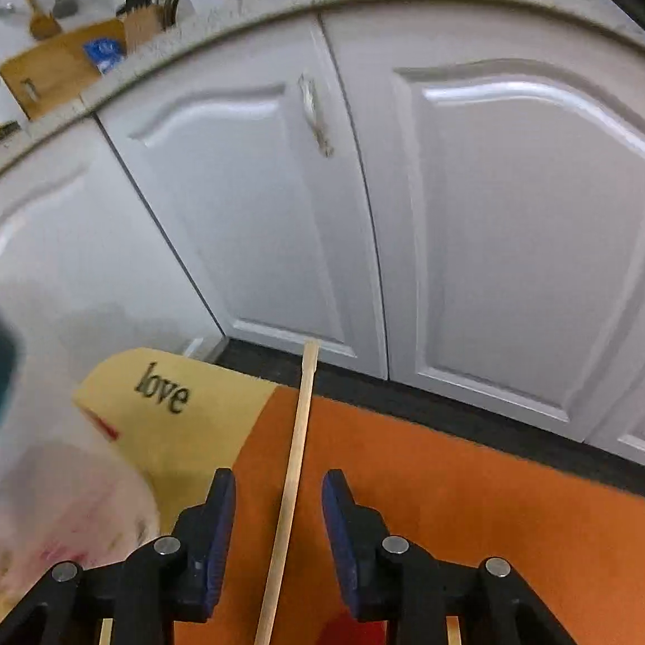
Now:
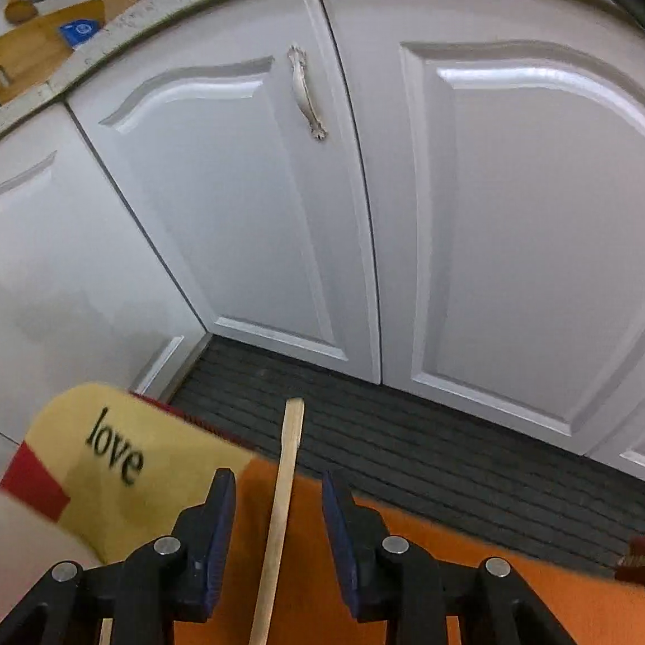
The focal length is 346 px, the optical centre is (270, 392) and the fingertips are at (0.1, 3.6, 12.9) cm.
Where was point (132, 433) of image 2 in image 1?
[178, 378]
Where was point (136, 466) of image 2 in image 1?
[182, 400]
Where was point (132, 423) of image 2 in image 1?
[178, 371]
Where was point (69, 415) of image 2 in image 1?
[118, 372]
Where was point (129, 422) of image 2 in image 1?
[175, 371]
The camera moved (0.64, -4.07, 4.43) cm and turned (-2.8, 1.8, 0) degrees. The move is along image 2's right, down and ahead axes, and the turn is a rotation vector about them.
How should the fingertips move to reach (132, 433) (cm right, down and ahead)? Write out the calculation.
Same point in image 1: (178, 378)
Lens distortion: small
Corrected for the turn = (178, 378) rotated by (2.8, -1.8, 0) degrees = (166, 361)
Shift in y = 361 − 433 = -72 px
Pixels from centre = 361 − 392 = -31 px
Depth = (focal length × move down − pixels from centre × move ahead) / shift = (346 × (-4.07) − (-31) × 4.43) / (-72) = (-1408.22 − (-137.33)) / (-72) = -1270.89 / (-72) = 17.7 cm
Right of the camera ≈ -7.5 cm
Down from the camera ≈ 2.2 cm
From the fingertips = (right, down, depth) − fingertips = (-7.5, 2.2, 17.7) − (0.1, 3.6, 12.9) = (-7.6, -1.4, 4.8) cm
Between the fingers? no
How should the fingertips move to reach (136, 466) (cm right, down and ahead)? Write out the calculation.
Same point in image 1: (182, 400)
Lens distortion: small
Corrected for the turn = (182, 400) rotated by (2.8, -1.8, 0) degrees = (170, 383)
Shift in y = 383 − 466 = -83 px
Pixels from centre = 383 − 392 = -9 px
Depth = (focal length × move down − pixels from centre × move ahead) / shift = (346 × (-4.07) − (-9) × 4.43) / (-83) = (-1408.22 − (-39.87)) / (-83) = -1368.35 / (-83) = 16.5 cm
Right of the camera ≈ -6.9 cm
Down from the camera ≈ 3.8 cm
From the fingertips = (right, down, depth) − fingertips = (-6.9, 3.8, 16.5) − (0.1, 3.6, 12.9) = (-7.0, 0.2, 3.6) cm
Between the fingers? no
